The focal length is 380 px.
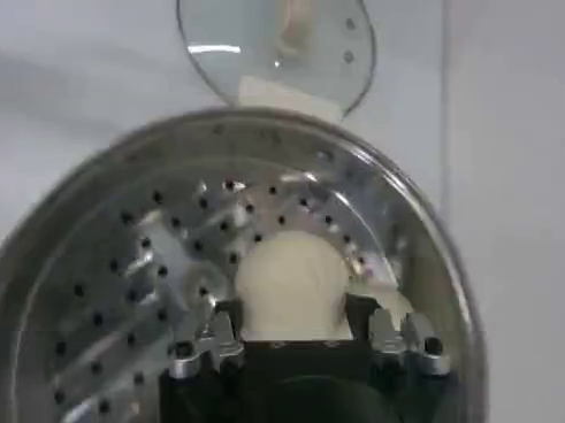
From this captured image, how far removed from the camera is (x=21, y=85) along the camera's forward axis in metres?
0.392

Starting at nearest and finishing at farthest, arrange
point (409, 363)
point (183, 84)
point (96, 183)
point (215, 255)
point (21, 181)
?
point (409, 363) < point (96, 183) < point (215, 255) < point (21, 181) < point (183, 84)

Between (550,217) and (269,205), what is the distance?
485 millimetres

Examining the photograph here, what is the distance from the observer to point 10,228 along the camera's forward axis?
36.1 centimetres

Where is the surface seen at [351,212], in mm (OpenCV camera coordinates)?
(55, 1, 299)

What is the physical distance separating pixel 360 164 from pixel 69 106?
0.331 metres

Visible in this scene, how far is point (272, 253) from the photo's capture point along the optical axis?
0.699ft

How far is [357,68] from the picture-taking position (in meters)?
0.554

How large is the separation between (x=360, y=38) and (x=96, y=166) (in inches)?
18.77

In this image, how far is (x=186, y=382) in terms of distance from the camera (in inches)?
4.57

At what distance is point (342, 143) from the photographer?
0.829 ft

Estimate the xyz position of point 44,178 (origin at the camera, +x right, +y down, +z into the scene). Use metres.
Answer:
(-0.245, -0.034, 0.381)

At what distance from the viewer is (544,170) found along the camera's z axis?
22.23 inches

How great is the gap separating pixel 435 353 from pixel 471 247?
1.406ft

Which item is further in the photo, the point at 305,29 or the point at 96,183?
the point at 305,29

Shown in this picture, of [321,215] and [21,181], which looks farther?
[21,181]

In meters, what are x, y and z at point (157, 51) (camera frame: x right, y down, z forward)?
(-0.153, -0.195, 0.454)

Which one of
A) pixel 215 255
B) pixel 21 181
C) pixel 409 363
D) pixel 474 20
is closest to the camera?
pixel 409 363

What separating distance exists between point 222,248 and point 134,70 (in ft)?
0.937

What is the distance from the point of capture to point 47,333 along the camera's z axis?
22.7 centimetres

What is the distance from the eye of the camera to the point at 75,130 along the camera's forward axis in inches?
15.81

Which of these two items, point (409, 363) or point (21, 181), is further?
point (21, 181)

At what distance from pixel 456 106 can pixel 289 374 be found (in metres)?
0.561
